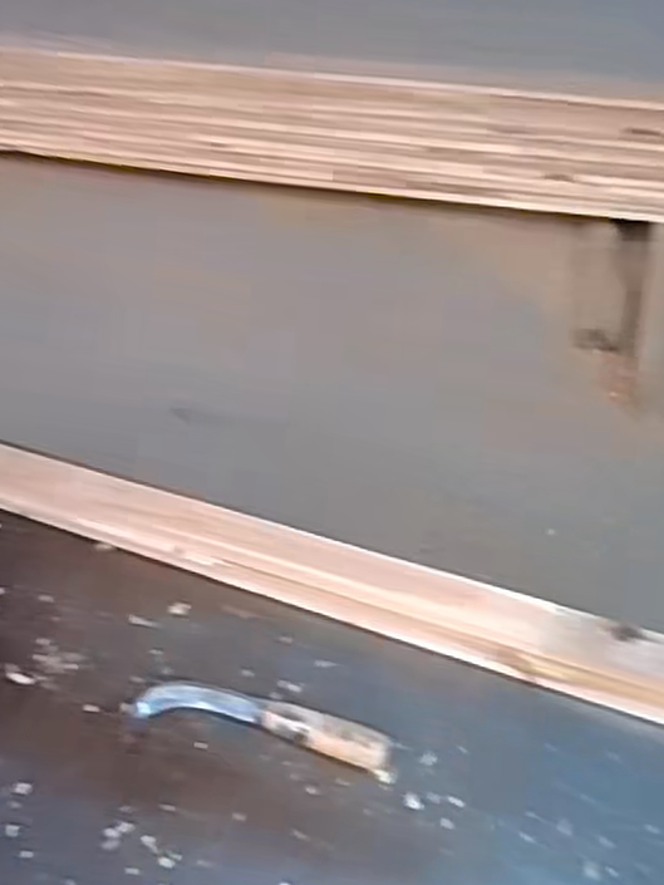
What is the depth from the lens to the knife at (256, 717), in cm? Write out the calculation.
Edges: (141, 693), (392, 757)
Physical span parallel to the image plane ~ 18.4 cm
Span in pixels = sqrt((392 - 141)**2 + (757 - 693)**2) = 259 px
Focal length ~ 930 px
Depth = focal length * physical span / span in pixels = 930 * 18.4 / 259 = 66.1 cm
